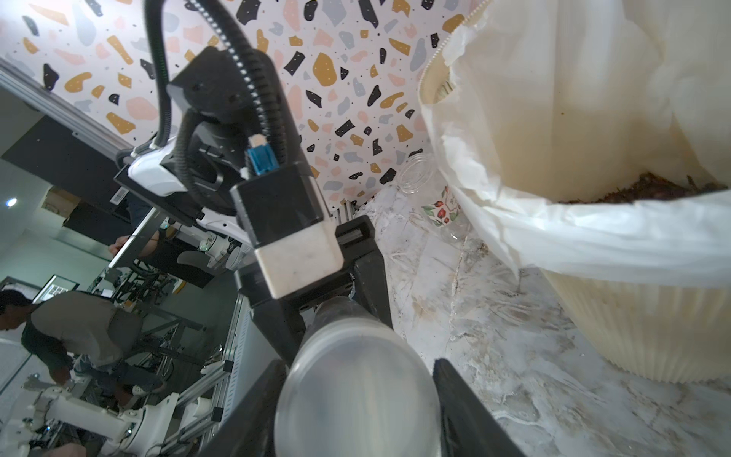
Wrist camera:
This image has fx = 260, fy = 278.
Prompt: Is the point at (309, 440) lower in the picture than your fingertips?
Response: yes

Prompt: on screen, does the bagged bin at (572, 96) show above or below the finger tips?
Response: above

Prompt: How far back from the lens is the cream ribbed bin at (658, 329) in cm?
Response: 14.6 cm

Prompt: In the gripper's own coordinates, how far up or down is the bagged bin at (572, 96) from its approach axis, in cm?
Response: 8.3 cm up

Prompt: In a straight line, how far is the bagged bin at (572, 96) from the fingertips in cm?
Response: 32.1 cm

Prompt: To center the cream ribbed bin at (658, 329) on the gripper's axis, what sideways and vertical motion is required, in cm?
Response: 17.0 cm right, then 2.6 cm down

